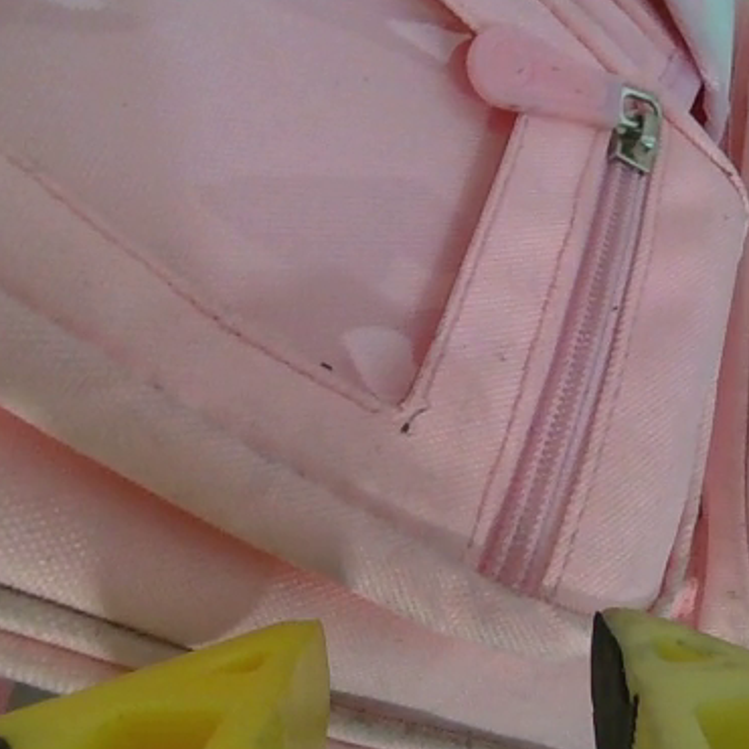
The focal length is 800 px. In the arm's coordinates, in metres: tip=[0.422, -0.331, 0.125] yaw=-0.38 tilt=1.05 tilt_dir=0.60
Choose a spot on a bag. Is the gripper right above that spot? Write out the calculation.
Bag: pixel (254, 296)
Spot straight below the gripper: (357, 655)
Gap right in the picture ~ -0.019 m
Gap up in the picture ~ 0.048 m
Picture right, in the arm's axes = (cos(yaw), sin(yaw)) = (cos(-0.38), sin(-0.38)) = (0.929, -0.371)
Picture up, in the arm's axes = (-sin(yaw), cos(yaw)) = (0.371, 0.929)
Move = gap right * picture right + gap up * picture up = -0.019 * (0.929, -0.371) + 0.048 * (0.371, 0.929) = (0.000, 0.052) m
Goal = tip + move = (0.422, -0.331) + (0.000, 0.052) = (0.422, -0.279) m
Length of the move = sqrt(0.000**2 + 0.052**2) = 0.052 m
Lined up (within 0.02 m)? 0.052 >= 0.02, so no
